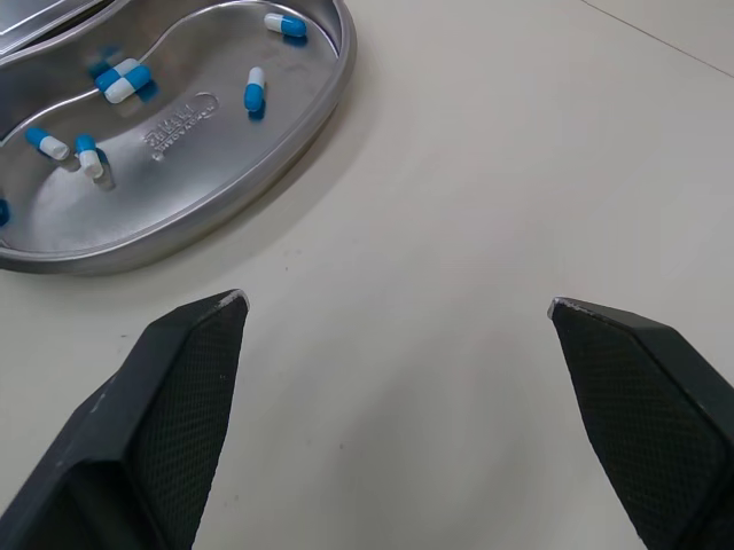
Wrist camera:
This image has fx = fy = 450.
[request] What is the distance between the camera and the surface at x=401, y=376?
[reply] 14.5 cm
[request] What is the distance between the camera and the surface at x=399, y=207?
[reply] 17.4 cm
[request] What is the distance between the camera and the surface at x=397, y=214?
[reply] 17.2 cm
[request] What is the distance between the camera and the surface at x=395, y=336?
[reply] 15.2 cm
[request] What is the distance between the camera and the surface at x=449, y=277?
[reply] 16.1 cm
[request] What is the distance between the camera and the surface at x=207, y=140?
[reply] 18.7 cm
